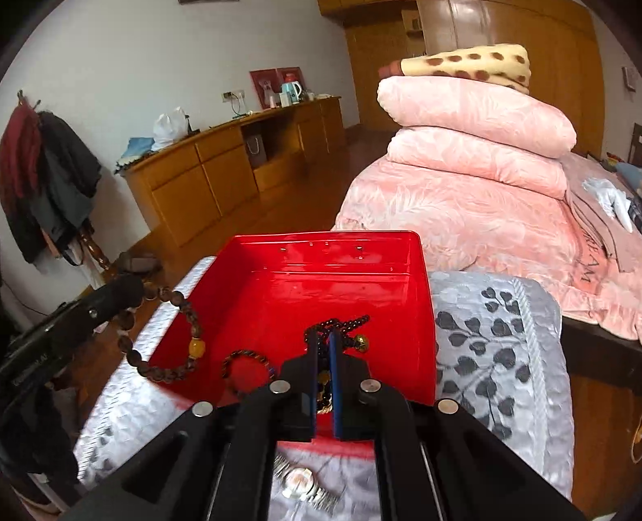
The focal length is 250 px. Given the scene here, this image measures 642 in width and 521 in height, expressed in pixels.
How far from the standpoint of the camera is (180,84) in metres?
1.410

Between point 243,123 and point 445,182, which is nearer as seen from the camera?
point 445,182

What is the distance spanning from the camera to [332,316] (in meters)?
0.286

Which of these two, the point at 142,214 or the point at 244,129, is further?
the point at 244,129

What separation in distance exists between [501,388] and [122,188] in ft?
6.831

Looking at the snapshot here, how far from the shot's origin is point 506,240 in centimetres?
49.0

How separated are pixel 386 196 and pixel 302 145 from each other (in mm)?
1767

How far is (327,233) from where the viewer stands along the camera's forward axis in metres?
0.308

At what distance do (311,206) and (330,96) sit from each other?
154.9 cm

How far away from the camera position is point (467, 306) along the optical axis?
0.258m

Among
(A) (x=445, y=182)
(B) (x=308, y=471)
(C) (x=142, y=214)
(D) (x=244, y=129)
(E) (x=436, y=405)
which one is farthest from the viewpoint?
(D) (x=244, y=129)

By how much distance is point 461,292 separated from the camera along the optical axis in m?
0.276

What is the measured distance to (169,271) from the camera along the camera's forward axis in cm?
133.4

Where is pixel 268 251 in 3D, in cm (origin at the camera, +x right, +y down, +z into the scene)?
(-7.2, -1.2, 34.5)

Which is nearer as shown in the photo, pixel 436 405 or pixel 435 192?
pixel 436 405

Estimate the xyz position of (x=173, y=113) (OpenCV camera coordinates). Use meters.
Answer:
(-0.951, -0.969, 1.207)

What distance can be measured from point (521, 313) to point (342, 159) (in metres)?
2.435

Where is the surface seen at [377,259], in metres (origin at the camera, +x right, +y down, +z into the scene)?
(0.071, -0.002, 0.312)

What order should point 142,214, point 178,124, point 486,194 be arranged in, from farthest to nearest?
1. point 142,214
2. point 178,124
3. point 486,194

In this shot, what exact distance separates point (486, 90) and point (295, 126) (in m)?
1.817

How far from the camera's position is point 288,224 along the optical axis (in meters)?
1.501

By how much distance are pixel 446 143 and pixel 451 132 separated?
0.044m

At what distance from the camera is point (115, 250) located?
1383 mm
